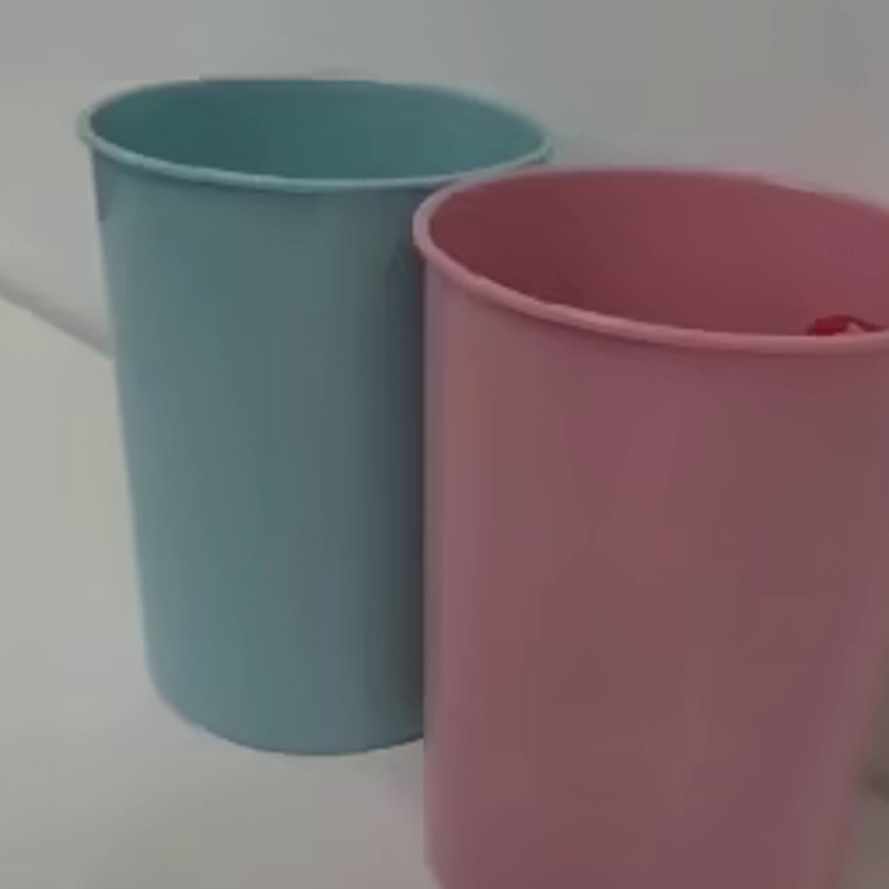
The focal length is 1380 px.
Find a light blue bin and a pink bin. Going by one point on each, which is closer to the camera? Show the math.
Light blue bin: at (295, 411), depth ~ 45.1 cm
Pink bin: at (691, 617), depth ~ 36.6 cm
Depths: 36.6 < 45.1
Closer to the camera: pink bin
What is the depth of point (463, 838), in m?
0.445
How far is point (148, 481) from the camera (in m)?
0.496
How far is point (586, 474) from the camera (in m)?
0.351
